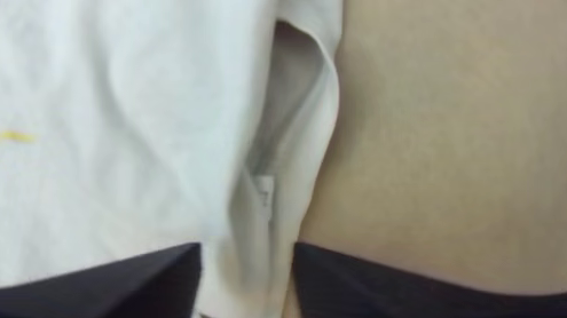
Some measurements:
The surface at <273, 252> — depth?
14.2 centimetres
Which lies at a shorter distance from the camera: the surface at <14, 176> or the surface at <457, 49>?
the surface at <14, 176>
Does the surface at <131, 98> appear closer to the camera than the surface at <309, 55> in this picture?
yep
what is distance of the small pale label at <266, 191> to the camera
14.6 centimetres
what depth is the surface at <472, 150> at
15.3 centimetres
Along the viewing direction, how far away is the surface at <518, 41>?
16.6 centimetres
Distance of the surface at <472, 150> relative to the small pale label at <266, 191>?
8.8 centimetres
